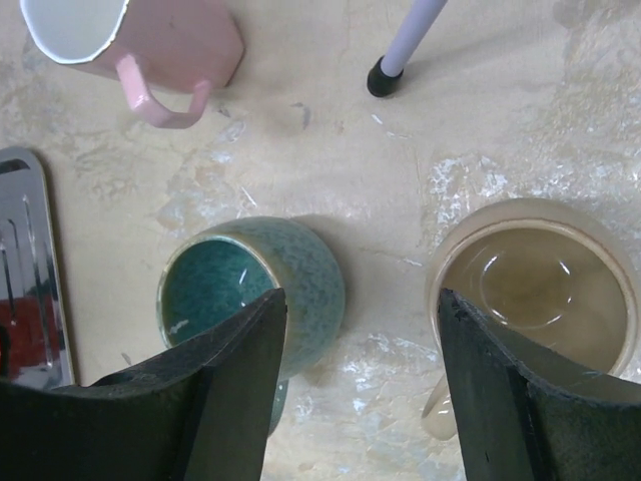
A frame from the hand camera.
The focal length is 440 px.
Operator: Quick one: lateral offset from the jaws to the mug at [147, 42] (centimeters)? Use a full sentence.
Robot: To line the gripper up with the mug at [147, 42], it needs to move 11.6 cm to the left.
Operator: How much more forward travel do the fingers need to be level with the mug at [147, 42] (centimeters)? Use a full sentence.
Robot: The axial distance from the jaws to the mug at [147, 42] is 16.1 cm.
